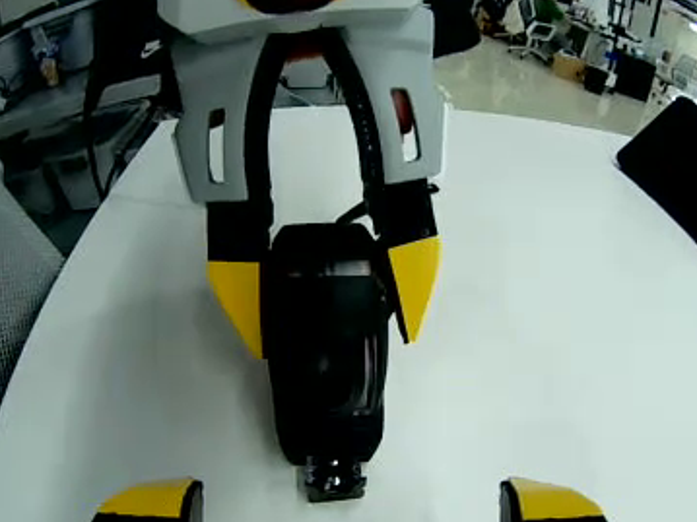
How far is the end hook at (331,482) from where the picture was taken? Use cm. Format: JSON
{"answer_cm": 14.8}
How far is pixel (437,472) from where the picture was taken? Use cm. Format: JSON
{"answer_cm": 16.4}
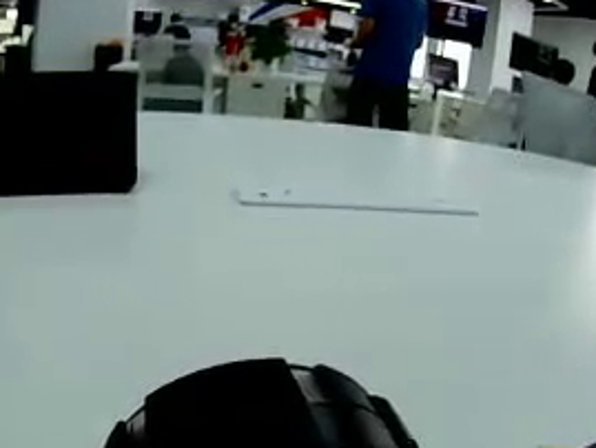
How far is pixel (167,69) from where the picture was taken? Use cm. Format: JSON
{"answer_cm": 285.3}
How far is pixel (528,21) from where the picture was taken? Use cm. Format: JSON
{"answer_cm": 614.0}
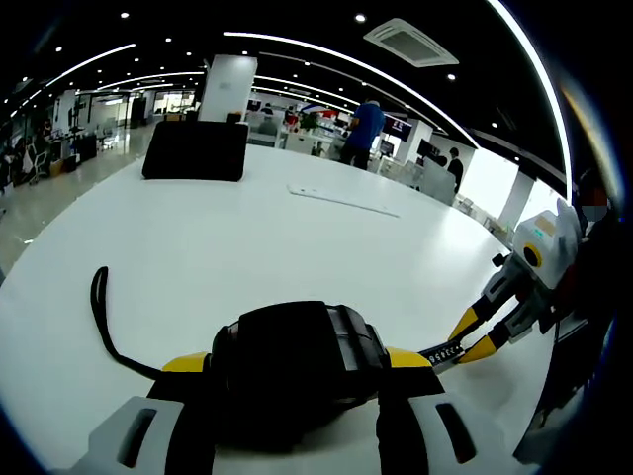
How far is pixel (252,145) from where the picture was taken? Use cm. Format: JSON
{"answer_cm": 85.2}
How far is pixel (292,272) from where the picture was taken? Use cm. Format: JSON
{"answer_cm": 22.9}
